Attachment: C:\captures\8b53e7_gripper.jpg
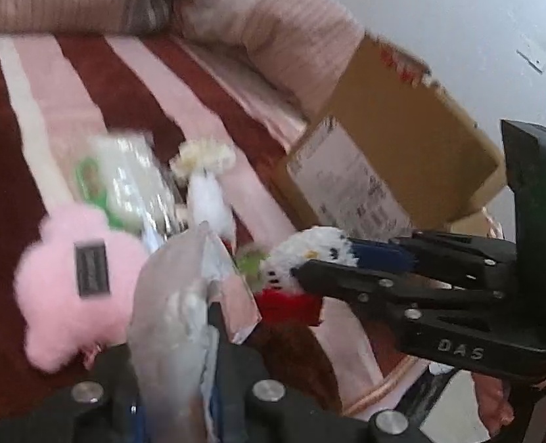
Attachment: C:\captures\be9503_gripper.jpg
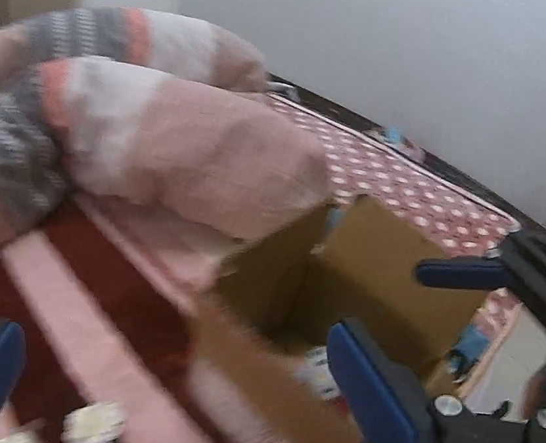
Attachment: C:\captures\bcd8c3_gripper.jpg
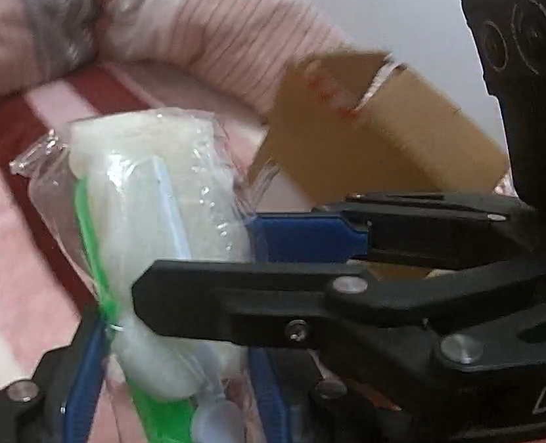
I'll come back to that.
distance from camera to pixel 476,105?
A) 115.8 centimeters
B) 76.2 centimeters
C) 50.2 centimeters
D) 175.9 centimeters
D
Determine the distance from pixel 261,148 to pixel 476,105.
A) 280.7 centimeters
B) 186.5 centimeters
B
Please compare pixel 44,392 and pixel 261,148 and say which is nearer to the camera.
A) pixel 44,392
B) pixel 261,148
A
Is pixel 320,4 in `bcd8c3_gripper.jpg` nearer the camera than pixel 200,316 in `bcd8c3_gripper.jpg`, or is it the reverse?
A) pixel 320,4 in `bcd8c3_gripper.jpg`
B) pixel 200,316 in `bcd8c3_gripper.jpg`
B
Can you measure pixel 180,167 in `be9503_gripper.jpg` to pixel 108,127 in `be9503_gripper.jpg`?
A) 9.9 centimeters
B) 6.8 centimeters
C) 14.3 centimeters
A
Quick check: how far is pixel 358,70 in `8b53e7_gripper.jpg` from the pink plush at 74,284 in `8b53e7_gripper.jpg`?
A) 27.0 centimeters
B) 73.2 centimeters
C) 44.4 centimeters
A
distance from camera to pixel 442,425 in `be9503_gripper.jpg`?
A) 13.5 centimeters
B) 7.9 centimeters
B
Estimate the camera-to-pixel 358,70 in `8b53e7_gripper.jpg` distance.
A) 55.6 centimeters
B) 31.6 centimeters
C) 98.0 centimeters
B
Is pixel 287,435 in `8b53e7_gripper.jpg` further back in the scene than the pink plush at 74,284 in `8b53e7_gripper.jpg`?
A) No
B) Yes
A
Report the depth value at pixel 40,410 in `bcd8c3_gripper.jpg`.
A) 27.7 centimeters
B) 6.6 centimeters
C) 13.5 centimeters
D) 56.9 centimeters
B
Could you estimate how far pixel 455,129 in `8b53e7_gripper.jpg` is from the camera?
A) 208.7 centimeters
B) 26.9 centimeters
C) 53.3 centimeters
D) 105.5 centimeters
B
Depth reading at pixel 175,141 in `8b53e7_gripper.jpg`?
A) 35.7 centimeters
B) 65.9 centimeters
A
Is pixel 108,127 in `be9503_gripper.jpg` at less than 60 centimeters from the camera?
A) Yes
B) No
A
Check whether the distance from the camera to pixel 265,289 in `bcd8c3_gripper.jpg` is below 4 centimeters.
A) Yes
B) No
B
